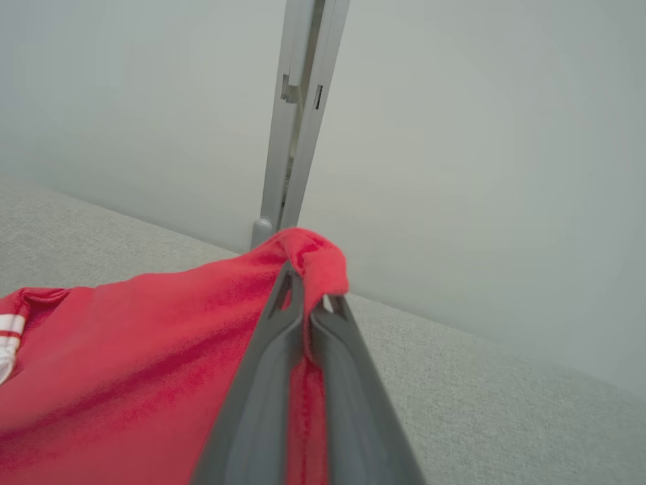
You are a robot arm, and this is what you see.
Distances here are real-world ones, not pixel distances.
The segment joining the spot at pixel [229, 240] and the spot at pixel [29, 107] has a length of 18.7 in.
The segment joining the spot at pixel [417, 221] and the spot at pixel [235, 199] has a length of 13.3 in.
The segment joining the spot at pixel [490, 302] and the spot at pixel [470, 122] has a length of 13.8 in.
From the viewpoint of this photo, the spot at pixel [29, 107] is 23.3 in away.
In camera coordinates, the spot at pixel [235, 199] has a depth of 24.8 in.
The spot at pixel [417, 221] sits 23.3 in from the camera.
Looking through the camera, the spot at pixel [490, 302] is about 25.9 in away.
